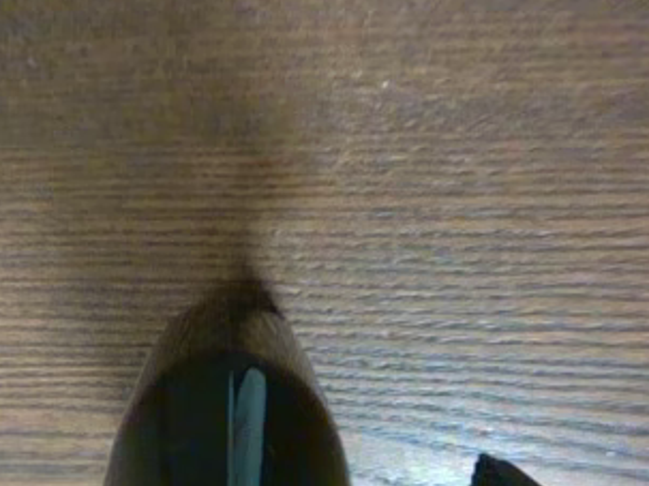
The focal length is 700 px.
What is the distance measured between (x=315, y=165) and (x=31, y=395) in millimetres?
81

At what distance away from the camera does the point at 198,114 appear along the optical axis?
0.480 ft

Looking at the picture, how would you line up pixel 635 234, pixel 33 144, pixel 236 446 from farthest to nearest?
pixel 635 234 → pixel 33 144 → pixel 236 446

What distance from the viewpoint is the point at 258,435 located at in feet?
0.272

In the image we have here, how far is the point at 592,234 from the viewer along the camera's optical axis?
160 millimetres

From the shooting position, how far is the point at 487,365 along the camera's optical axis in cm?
16.0

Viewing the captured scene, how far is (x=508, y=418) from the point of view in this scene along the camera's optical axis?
16.2 centimetres

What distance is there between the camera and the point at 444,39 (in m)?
0.152

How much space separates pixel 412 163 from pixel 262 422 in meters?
0.083

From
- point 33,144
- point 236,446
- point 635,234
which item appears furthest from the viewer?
point 635,234

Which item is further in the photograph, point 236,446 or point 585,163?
point 585,163

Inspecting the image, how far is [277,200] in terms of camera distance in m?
0.150

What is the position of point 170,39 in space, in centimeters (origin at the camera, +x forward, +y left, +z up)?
(14.4, 3.3, 4.3)

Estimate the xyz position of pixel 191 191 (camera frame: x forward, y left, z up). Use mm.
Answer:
(148, 29, 11)

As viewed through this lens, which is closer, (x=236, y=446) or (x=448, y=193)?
(x=236, y=446)

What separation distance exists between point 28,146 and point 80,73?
0.019 metres

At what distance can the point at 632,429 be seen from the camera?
0.166 meters

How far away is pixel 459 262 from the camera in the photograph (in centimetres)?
15.7

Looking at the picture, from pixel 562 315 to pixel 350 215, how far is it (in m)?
0.050

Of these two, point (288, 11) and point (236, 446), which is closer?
point (236, 446)

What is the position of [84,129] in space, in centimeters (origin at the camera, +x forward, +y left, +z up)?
(14.3, 5.1, 2.4)

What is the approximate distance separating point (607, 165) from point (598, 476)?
0.068m

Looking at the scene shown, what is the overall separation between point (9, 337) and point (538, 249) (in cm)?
11.7
